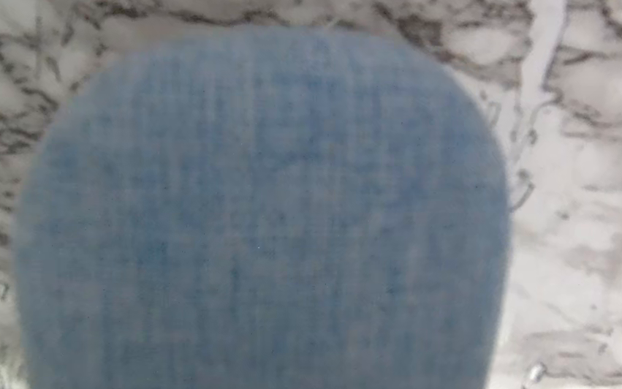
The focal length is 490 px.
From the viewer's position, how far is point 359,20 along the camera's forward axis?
0.239ft

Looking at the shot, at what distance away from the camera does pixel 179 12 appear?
0.07m

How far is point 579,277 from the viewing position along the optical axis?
0.321 feet

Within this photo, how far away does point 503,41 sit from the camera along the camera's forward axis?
77mm

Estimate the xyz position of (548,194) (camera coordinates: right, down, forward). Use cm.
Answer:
(3.9, 0.0, 8.9)

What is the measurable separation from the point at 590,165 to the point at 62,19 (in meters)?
0.09

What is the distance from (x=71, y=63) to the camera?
0.228 feet

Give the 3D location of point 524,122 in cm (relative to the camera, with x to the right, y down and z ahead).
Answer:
(3.3, -1.1, 8.3)

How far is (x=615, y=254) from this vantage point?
0.10 m

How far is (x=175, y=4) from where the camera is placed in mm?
68

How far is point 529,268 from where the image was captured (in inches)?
3.77

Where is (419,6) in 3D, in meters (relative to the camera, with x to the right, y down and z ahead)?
(0.015, -0.026, 0.073)

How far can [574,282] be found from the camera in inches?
3.86
